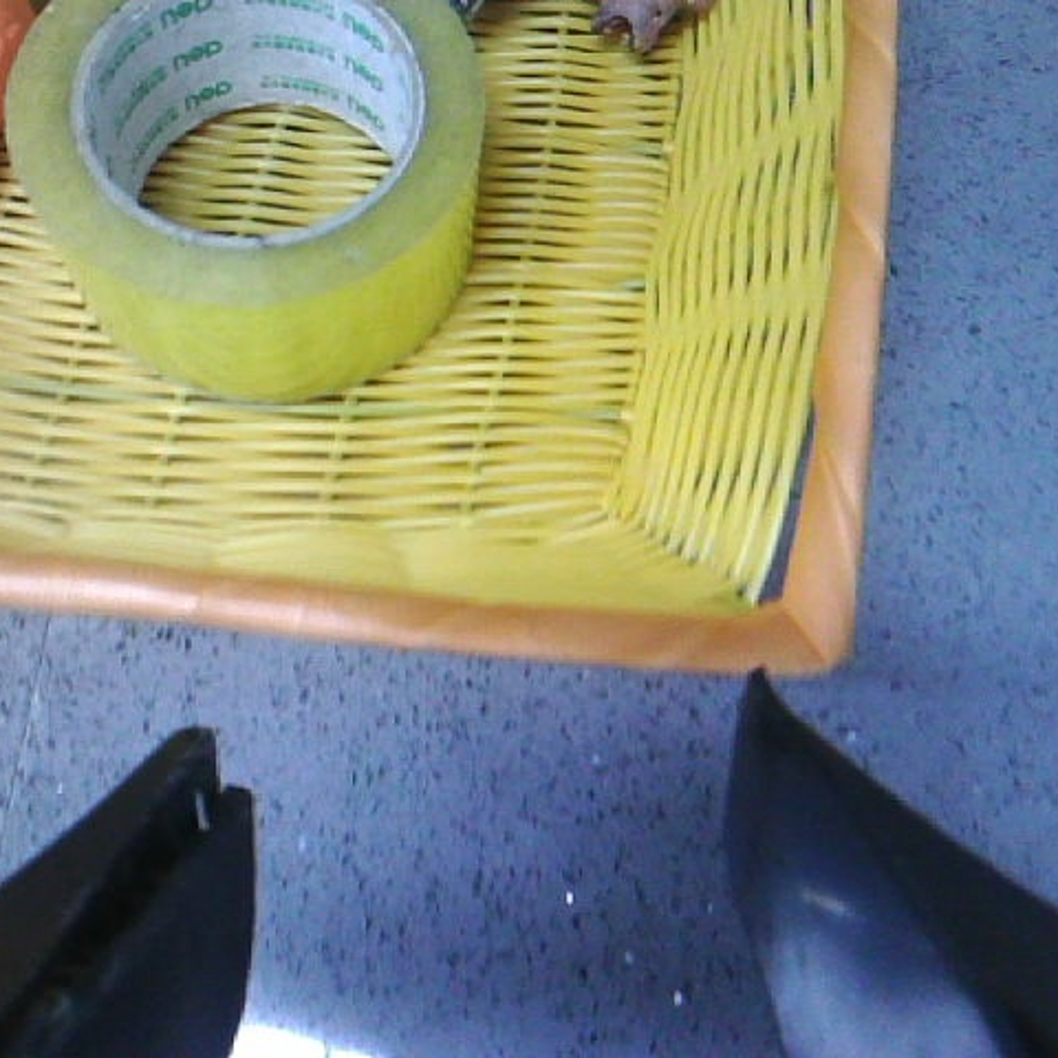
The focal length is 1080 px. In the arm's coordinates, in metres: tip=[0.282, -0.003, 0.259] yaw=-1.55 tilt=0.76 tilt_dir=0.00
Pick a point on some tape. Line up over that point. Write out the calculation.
Tape: pixel (298, 314)
Where the gripper would land: (479, 891)
Gap right in the picture ~ -0.039 m
Gap up in the picture ~ 0.120 m
Picture right, in the arm's axes = (cos(yaw), sin(yaw)) = (cos(-1.55), sin(-1.55)) = (0.021, -1.000)
Picture up, in the arm's axes = (-sin(yaw), cos(yaw)) = (1.000, 0.021)
Move = gap right * picture right + gap up * picture up = -0.039 * (0.021, -1.000) + 0.120 * (1.000, 0.021) = (0.119, 0.042) m
Goal = tip + move = (0.282, -0.003) + (0.119, 0.042) = (0.401, 0.039) m
Length of the move = sqrt(0.119**2 + 0.042**2) = 0.126 m
Lined up to begin with (within 0.02 m)? 0.126 >= 0.02, so no
